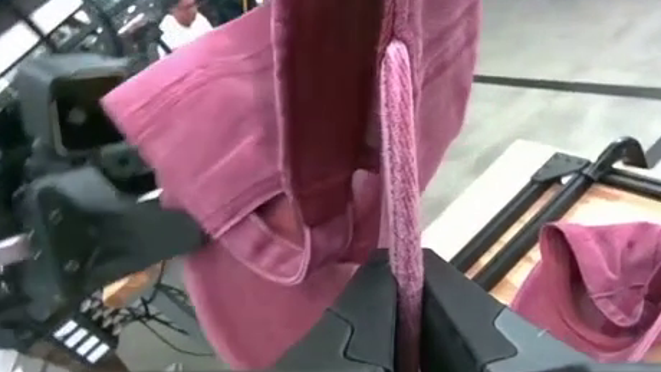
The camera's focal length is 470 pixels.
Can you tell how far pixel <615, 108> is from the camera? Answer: 2.04m
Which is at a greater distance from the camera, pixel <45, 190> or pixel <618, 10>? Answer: pixel <618, 10>
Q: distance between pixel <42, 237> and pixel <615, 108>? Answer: 2.35m
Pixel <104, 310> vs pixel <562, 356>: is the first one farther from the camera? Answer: yes
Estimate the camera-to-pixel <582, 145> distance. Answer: 2.00m
